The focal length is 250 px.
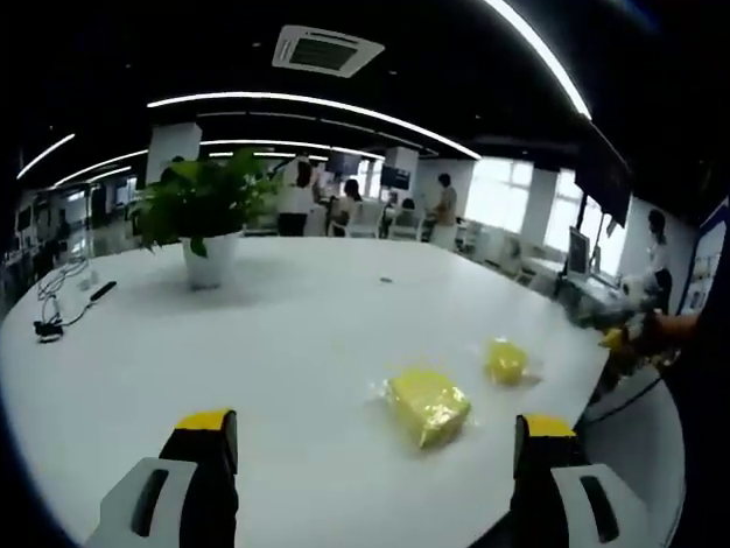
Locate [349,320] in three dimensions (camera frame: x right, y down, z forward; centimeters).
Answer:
(-3.1, 8.9, 47.1)

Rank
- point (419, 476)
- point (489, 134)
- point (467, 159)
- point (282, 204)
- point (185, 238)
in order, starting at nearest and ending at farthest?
1. point (419, 476)
2. point (185, 238)
3. point (282, 204)
4. point (489, 134)
5. point (467, 159)

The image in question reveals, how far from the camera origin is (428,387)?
0.260 m

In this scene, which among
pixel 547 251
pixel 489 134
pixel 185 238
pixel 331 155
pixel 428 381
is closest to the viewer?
pixel 428 381

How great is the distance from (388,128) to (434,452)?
6.051 metres

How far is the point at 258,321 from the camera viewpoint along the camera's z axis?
414mm

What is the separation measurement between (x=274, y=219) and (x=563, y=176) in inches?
203.50

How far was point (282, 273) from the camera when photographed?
0.659m

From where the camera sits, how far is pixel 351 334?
42.4 centimetres

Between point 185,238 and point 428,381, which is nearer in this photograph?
point 428,381

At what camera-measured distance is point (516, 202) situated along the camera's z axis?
14.332 feet

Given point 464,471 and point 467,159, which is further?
point 467,159

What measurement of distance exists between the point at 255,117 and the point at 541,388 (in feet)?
20.323

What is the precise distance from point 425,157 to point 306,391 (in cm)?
729.0

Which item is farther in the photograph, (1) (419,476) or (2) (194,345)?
(2) (194,345)

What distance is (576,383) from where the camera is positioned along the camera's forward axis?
1.071ft

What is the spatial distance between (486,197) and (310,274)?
17.907ft

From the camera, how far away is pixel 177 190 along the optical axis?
0.365 meters

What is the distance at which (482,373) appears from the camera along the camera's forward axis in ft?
1.166

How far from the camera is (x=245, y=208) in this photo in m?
0.514

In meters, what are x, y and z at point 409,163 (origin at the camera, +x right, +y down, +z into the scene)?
(1.158, -2.973, 6.085)

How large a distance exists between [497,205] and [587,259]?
4.454 meters

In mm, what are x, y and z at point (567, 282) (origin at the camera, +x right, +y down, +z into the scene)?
(885, 12, 819)
